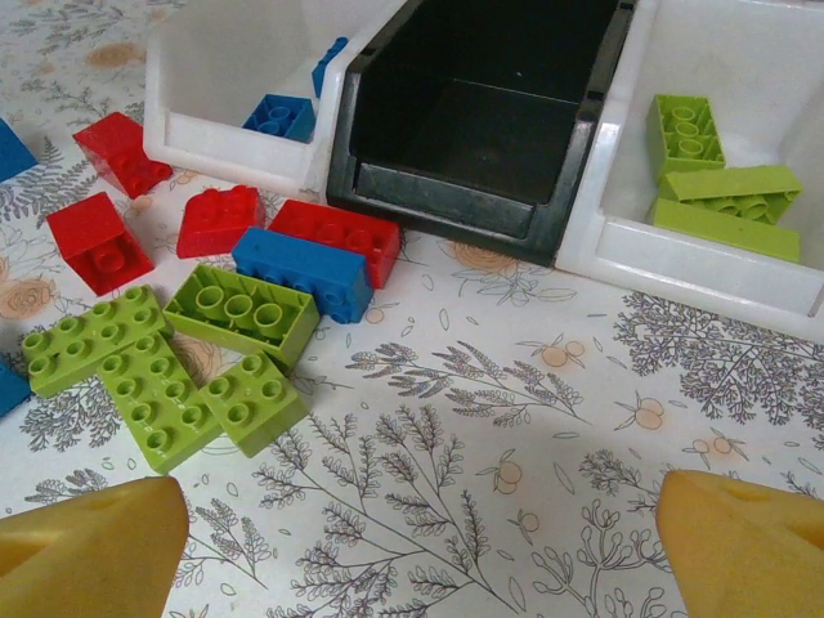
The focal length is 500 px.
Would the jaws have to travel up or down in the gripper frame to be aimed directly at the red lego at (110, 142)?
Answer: Up.
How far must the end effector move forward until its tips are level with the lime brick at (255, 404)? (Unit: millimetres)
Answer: 102 millimetres.
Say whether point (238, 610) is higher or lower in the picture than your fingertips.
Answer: Lower.
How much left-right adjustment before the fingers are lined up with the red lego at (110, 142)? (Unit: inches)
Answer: 7.1 inches left.
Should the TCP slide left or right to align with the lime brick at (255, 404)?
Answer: Left.
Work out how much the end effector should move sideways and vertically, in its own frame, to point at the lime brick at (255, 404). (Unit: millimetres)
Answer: 67 millimetres left and 52 millimetres down.
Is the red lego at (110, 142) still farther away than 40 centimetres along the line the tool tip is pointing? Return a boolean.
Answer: False
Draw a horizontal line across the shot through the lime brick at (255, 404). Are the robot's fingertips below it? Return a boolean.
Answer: True.
